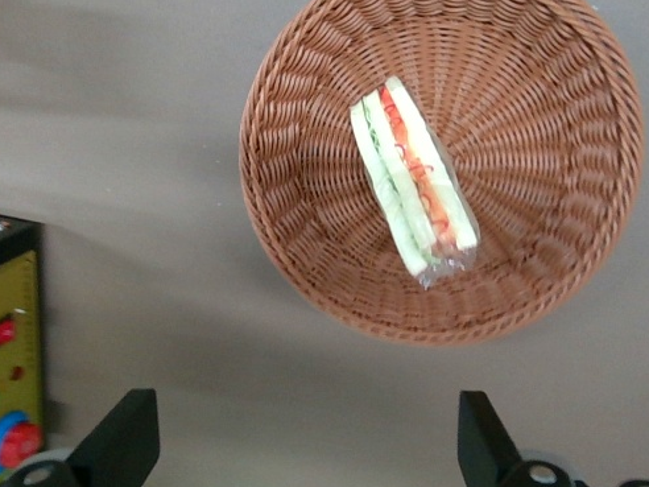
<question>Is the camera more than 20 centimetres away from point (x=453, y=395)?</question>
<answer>Yes.</answer>
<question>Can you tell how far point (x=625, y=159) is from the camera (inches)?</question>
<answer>13.5 inches.</answer>
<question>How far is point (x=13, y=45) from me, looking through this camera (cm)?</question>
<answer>44.4 centimetres.</answer>
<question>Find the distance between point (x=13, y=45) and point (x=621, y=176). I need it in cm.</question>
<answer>49.9 centimetres.</answer>
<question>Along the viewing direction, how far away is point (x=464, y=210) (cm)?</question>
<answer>32.1 centimetres.</answer>
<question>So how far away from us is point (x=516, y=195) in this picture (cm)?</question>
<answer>40.6 centimetres.</answer>
